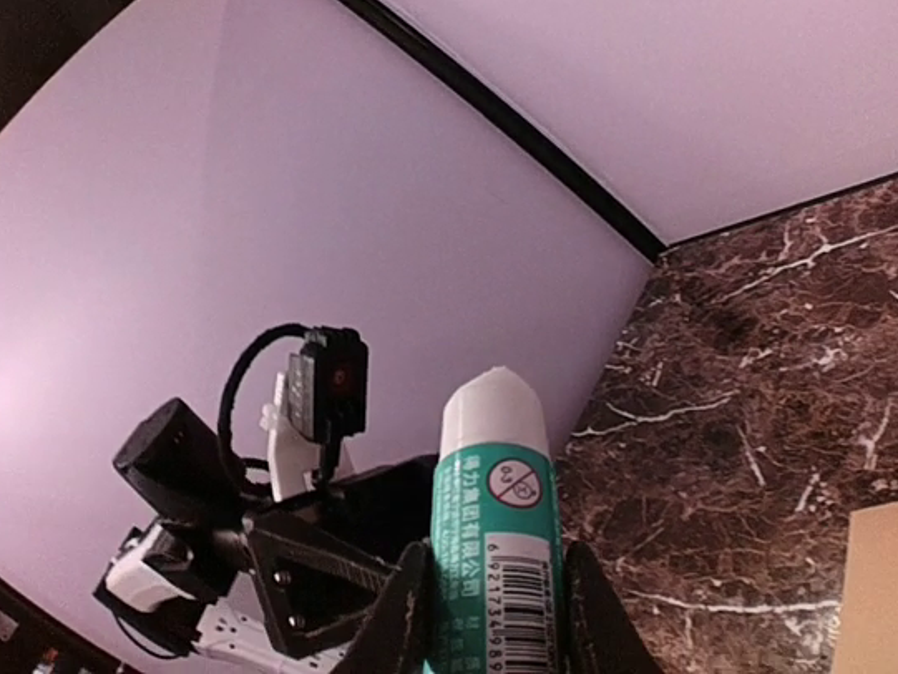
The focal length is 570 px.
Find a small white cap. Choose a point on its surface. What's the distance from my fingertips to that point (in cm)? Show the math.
Where the fingertips would meet: pixel (496, 565), depth ≈ 9.4 cm
Small white cap: pixel (497, 409), depth ≈ 11.0 cm
Ahead = object depth − fingertip depth = 11.0 − 9.4 = 1.6 cm
Right of the fingertips ≈ 0.0 cm
Down from the fingertips ≈ -2.6 cm
Straight-line distance = √(ahead² + right² + down²) = √(1.6² + 0.0² + (-2.6)²) = 3.1 cm
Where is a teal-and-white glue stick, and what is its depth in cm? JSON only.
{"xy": [497, 523], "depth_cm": 8.8}
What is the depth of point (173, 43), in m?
0.698
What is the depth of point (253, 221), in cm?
71.7
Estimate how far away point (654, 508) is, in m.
0.567
